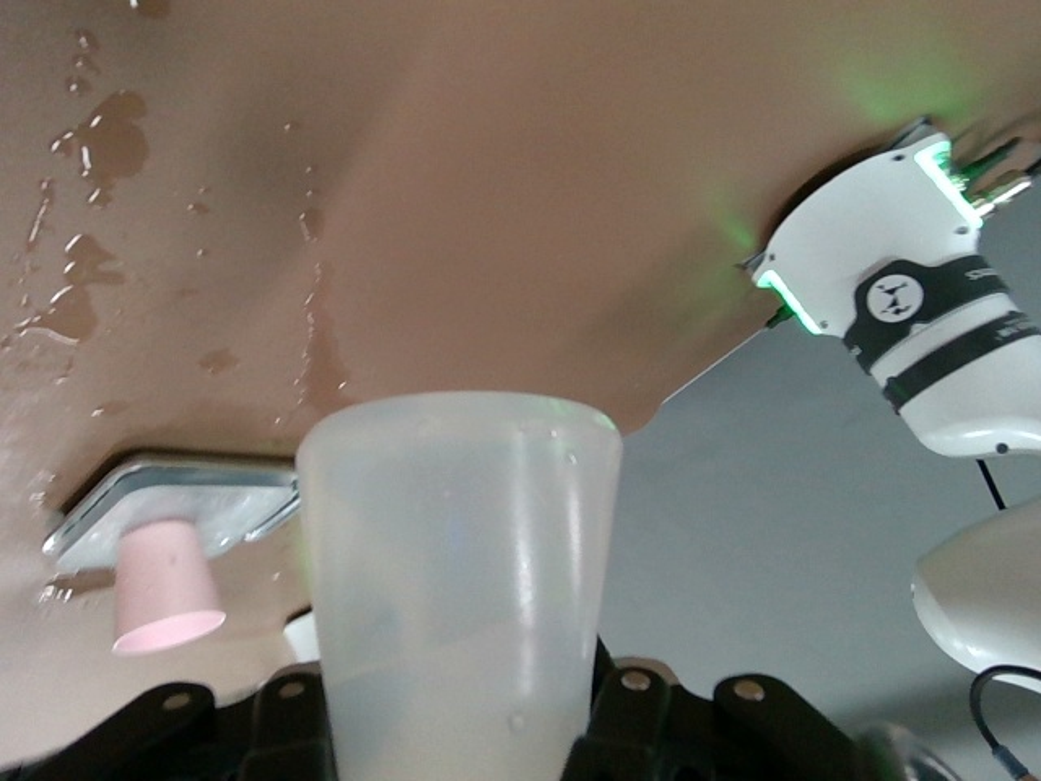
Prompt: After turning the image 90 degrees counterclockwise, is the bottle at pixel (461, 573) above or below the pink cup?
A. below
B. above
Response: B. above

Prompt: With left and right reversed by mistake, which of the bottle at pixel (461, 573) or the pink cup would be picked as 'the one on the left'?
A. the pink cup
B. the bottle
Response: B. the bottle

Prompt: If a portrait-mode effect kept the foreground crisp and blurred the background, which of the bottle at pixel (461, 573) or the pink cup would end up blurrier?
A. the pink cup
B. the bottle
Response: A. the pink cup

